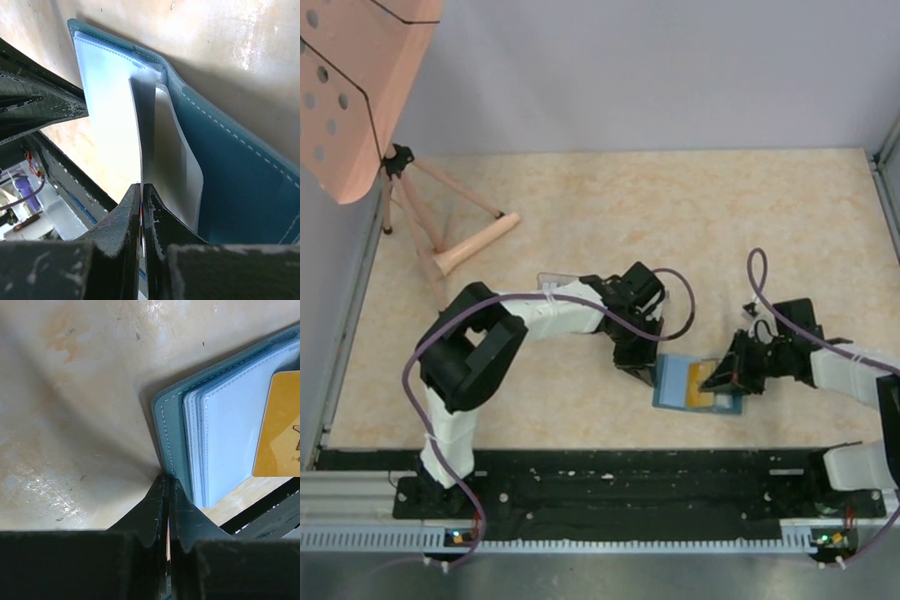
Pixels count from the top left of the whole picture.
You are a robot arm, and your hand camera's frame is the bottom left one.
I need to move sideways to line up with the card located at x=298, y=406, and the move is 6.6 cm to the right.
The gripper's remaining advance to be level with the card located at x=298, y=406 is 2.3 cm.
